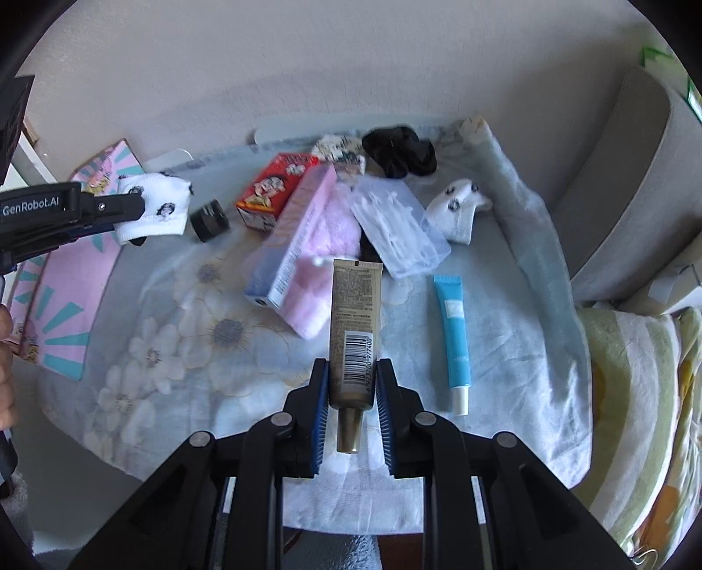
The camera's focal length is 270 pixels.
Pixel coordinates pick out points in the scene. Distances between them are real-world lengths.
How far is the spot at pixel (205, 405) from the spot at pixel (505, 350)?
0.254 m
How far is the spot at pixel (157, 268) from the spot at pixel (477, 95)?
0.427 m
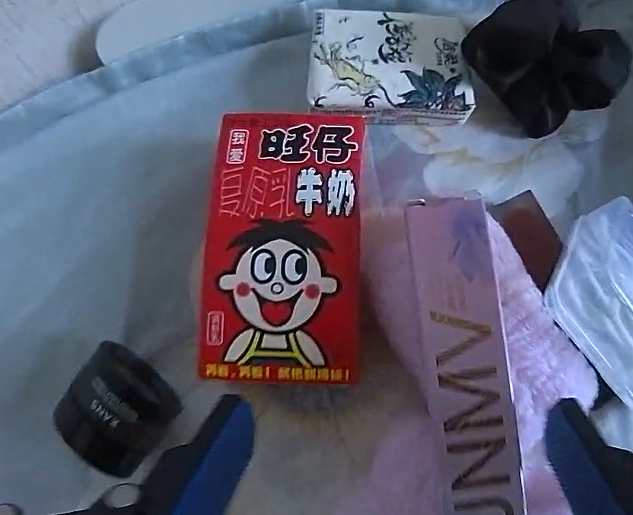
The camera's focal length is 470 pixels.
How far is the spot at pixel (4, 330) from the spot at pixel (128, 288)?
0.067 m
How far is the spot at pixel (293, 451) from the spot at pixel (305, 364)?
0.045 m
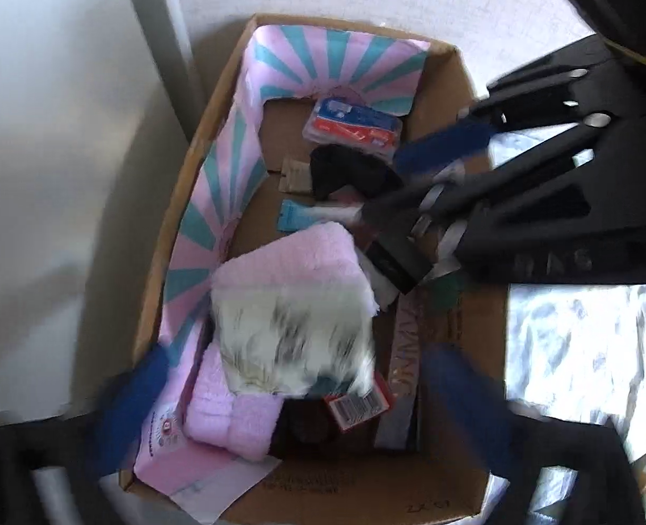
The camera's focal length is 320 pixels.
How far is the spot at pixel (510, 449) from the spot at pixel (462, 488)?
0.123 m
How far is the spot at pixel (183, 428) from the spot at pixel (438, 311)?
0.185 m
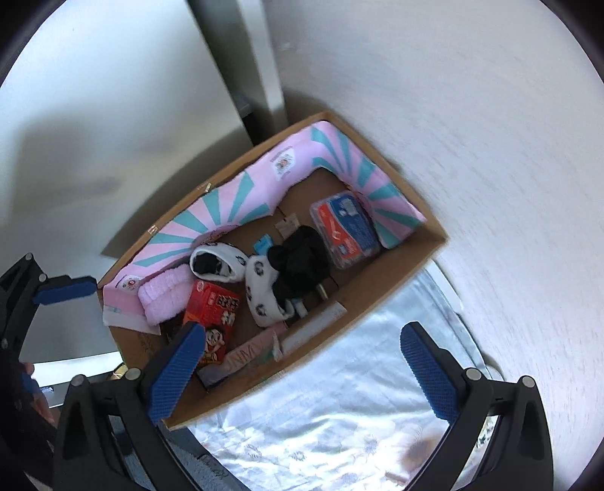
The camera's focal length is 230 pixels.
How far is the spot at pixel (168, 372) from the spot at pixel (249, 446)?
0.292 m
How far is the spot at pixel (230, 409) from the spot at pixel (265, 312)?
0.159 m
